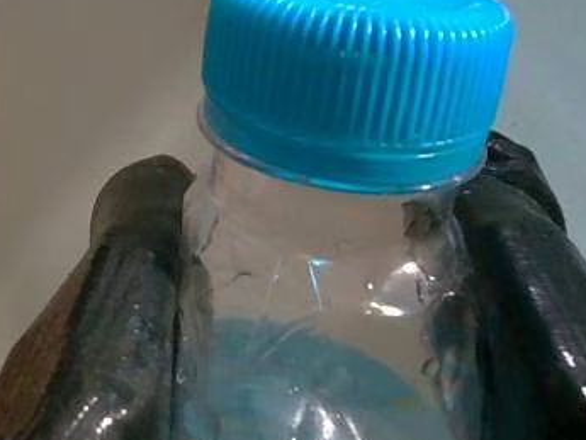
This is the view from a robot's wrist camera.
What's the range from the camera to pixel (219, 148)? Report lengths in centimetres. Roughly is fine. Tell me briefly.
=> The estimated depth of pixel (219, 148) from the camera is 7 centimetres.
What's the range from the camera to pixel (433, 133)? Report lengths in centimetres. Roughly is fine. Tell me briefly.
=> The estimated depth of pixel (433, 133) from the camera is 7 centimetres.
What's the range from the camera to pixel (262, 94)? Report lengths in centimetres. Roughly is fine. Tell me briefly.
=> The estimated depth of pixel (262, 94) from the camera is 6 centimetres.
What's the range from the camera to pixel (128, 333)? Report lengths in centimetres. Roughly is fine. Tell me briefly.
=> The estimated depth of pixel (128, 333) from the camera is 6 centimetres.
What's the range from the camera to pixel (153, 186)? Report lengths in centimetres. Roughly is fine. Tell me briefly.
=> The estimated depth of pixel (153, 186) from the camera is 8 centimetres.
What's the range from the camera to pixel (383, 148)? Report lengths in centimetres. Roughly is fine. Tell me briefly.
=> The estimated depth of pixel (383, 148) from the camera is 6 centimetres.
